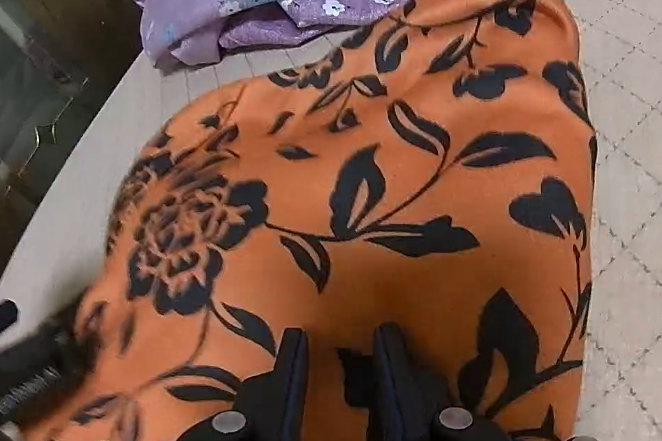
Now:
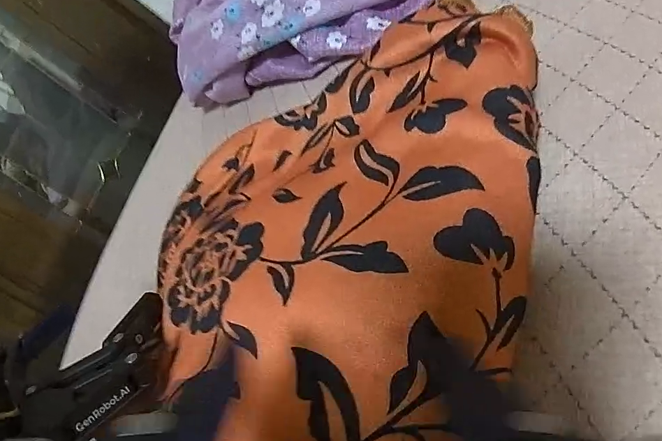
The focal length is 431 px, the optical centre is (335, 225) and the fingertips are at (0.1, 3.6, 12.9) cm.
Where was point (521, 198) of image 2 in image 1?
[587, 176]
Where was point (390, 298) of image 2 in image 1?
[458, 277]
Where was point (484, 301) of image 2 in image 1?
[568, 280]
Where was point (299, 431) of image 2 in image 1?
out of view
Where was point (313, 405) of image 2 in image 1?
[370, 413]
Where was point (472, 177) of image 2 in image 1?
[543, 145]
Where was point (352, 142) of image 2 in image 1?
[381, 103]
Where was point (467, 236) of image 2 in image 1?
[546, 206]
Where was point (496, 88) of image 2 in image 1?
[555, 60]
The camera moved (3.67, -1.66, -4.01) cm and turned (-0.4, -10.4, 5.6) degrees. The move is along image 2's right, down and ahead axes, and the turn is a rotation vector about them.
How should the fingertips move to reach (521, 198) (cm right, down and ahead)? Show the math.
Match in image 1: (587, 176)
Lens distortion: too large to triangulate
Depth ≈ 15.3 cm
Right of the camera ≈ 7.1 cm
Down from the camera ≈ -1.0 cm
From the fingertips = (right, down, depth) - fingertips = (7.1, -1.0, 15.3) - (0.1, 3.6, 12.9) = (7.0, -4.6, 2.4) cm
Between the fingers? no
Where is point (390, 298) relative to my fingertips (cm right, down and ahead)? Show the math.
Match in image 1: (458, 277)
Lens distortion: small
Without the rotation = (458, 277) rotated by (0.4, 10.4, -5.6) degrees = (553, 261)
Parallax in x = 553 - 390 = 163 px
Pixels from centre = 553 - 335 = 218 px
Depth = (focal length * move right - pixels from centre * move ahead) / parallax = (431 * 3.67 - 218 * (-4.01)) / 163 = (1581.77 - (-874.18)) / 163 = 2455.95 / 163 = 15.1 cm
Right of the camera = (x - centre x) * depth / focal length = (390 - 335) * 15.1 / 431 = 1.9 cm
Down from the camera = (y - centre y) * depth / focal length = (298 - 225) * 15.1 / 431 = 2.6 cm
From the fingertips = (right, down, depth) - fingertips = (1.9, 2.6, 15.1) - (0.1, 3.6, 12.9) = (1.8, -1.0, 2.2) cm
Between the fingers? no
